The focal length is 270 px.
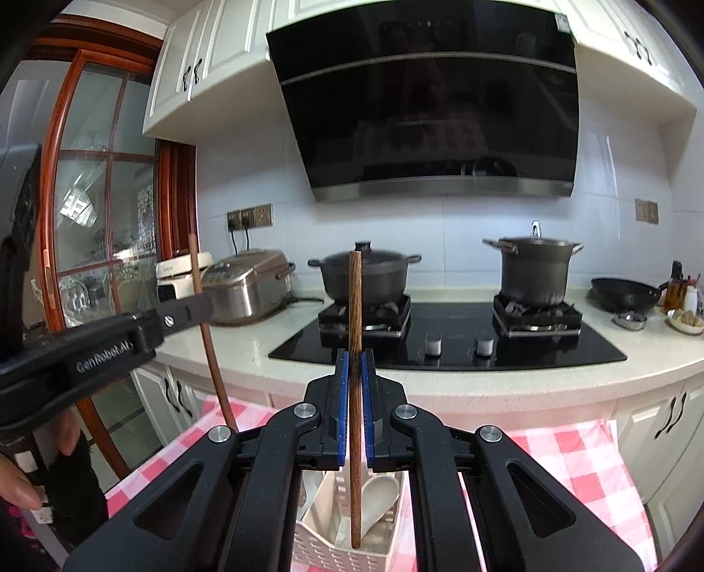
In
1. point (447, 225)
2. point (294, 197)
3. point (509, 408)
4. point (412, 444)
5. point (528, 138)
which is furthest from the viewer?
point (294, 197)

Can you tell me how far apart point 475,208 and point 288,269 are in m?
0.698

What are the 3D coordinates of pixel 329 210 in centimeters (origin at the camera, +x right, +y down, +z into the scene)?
(-9.2, -31.0, 101.2)

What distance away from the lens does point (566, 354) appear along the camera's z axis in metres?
0.426

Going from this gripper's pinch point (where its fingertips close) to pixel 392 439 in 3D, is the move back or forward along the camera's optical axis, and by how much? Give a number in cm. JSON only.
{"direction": "back", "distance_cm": 6.0}

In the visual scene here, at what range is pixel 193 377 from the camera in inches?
23.90

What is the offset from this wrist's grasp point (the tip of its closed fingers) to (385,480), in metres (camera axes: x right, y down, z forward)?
(0.028, 0.138, 0.077)

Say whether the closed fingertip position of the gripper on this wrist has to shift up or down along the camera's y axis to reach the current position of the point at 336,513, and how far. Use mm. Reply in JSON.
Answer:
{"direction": "down", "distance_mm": 211}

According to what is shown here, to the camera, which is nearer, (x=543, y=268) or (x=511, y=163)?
(x=543, y=268)

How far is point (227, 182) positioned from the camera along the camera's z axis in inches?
44.17

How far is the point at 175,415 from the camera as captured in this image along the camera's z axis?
28.17 inches

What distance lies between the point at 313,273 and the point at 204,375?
0.629 metres

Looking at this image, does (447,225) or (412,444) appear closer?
(412,444)

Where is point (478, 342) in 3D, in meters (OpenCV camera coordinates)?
(0.240, 0.098, 0.482)

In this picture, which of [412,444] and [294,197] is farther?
[294,197]

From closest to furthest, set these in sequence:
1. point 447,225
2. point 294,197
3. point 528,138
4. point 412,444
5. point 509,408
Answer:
point 412,444
point 509,408
point 528,138
point 447,225
point 294,197

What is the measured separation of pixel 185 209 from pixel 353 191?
3.025 ft

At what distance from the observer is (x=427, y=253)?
3.091 feet

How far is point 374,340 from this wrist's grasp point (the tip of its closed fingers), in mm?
502

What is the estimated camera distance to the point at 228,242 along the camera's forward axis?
1.187 metres

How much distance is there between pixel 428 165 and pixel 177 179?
4.097 ft

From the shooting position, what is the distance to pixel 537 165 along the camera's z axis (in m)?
0.637

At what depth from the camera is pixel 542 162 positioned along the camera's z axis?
623 mm

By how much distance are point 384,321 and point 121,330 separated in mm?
605

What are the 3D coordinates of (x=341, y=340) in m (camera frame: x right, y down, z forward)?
(-0.029, 0.116, 0.632)

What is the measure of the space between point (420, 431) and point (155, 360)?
2.803ft

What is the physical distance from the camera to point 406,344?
592 millimetres
